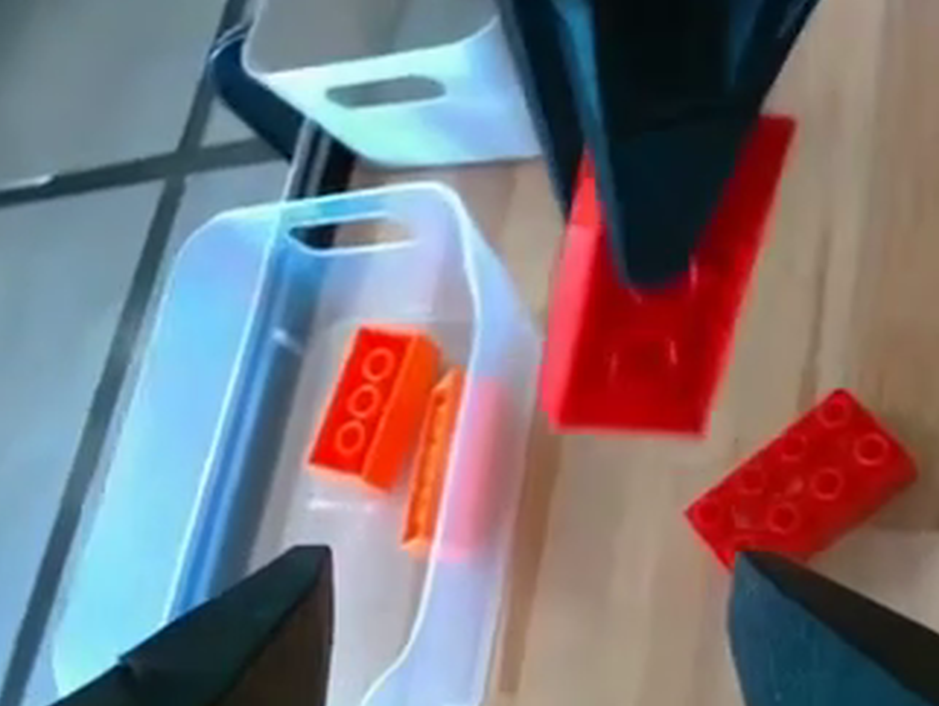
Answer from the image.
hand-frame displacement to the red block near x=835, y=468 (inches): right by 4.0, down by 2.1, forward by 6.6
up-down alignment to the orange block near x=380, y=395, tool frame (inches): down by 2.4
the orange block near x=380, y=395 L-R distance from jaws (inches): left by 1.7
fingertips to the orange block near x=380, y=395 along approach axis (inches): 10.5
